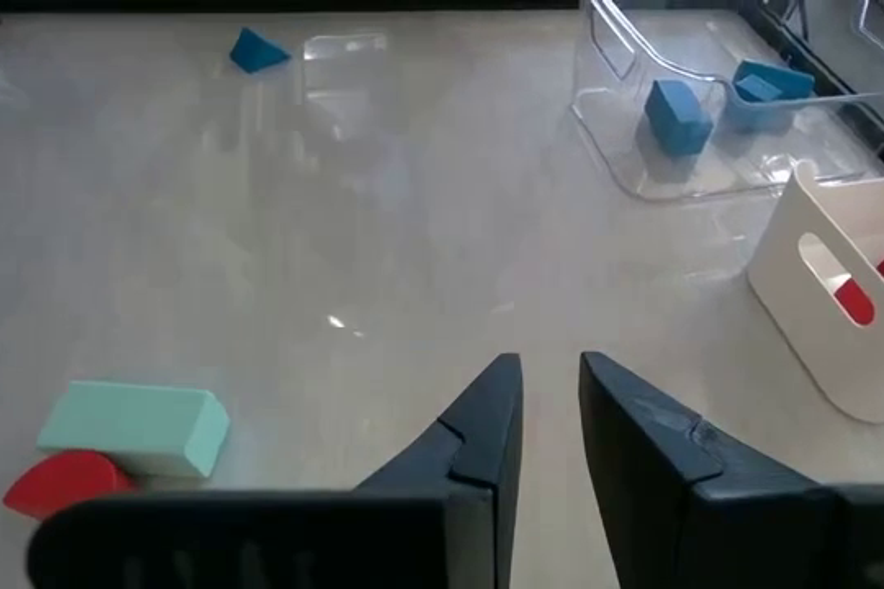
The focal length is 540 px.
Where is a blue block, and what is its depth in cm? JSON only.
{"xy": [256, 49], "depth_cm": 43.4}
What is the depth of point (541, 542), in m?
0.24
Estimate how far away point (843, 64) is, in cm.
50.4
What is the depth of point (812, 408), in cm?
29.3
